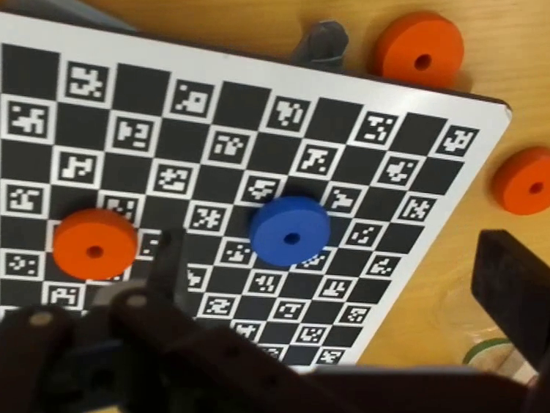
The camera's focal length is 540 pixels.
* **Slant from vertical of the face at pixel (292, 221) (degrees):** 87
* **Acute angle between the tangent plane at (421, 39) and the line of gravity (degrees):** 86
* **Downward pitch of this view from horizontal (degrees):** 51
